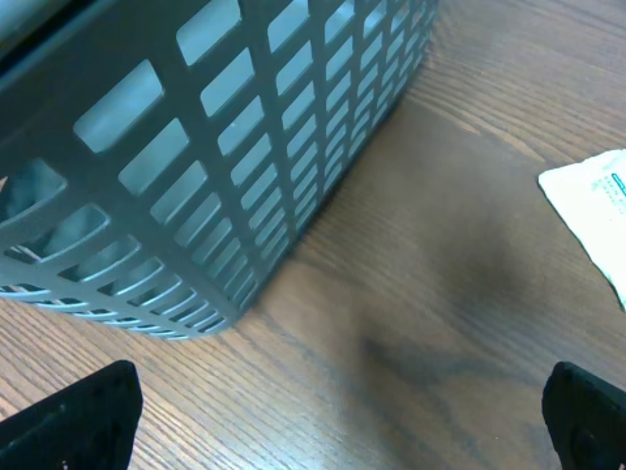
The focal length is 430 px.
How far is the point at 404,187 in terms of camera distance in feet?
1.187

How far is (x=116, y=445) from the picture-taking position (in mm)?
91

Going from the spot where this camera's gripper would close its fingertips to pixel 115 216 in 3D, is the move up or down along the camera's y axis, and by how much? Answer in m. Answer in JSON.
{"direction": "up", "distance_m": 0.040}

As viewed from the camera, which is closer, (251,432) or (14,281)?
(14,281)

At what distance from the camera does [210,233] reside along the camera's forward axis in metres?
0.197

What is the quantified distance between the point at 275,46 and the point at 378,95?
16.2 centimetres

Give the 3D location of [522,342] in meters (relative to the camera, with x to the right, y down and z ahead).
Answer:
(0.151, 0.078, 0.296)

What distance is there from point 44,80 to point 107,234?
0.061m

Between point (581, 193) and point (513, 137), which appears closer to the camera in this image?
point (581, 193)

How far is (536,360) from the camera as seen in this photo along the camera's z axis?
28.9 centimetres

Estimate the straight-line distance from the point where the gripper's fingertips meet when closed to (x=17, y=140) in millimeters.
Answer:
88

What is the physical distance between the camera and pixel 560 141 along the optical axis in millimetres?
367

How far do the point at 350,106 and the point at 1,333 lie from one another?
12.50 inches

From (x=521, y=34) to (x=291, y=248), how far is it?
1.100ft

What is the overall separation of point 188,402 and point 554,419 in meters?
0.270

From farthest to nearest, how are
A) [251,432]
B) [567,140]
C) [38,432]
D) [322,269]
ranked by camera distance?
[567,140]
[322,269]
[251,432]
[38,432]

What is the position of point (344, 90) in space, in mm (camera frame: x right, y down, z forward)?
(18, -82, 240)

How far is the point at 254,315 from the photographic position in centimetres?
32.6

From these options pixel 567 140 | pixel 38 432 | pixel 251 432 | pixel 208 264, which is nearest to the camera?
pixel 38 432

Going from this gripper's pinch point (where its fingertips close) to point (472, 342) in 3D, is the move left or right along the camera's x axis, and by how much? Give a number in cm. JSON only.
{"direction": "right", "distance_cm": 11.1}

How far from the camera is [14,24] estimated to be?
7.9cm

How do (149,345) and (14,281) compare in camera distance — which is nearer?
(14,281)

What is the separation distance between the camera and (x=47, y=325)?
34.0cm

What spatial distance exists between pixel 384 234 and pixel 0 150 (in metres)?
0.281

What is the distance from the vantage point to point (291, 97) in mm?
188

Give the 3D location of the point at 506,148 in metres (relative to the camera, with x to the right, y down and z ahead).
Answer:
(0.174, -0.078, 0.369)

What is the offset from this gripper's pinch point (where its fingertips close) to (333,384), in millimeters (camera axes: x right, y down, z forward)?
(10, 71, 203)
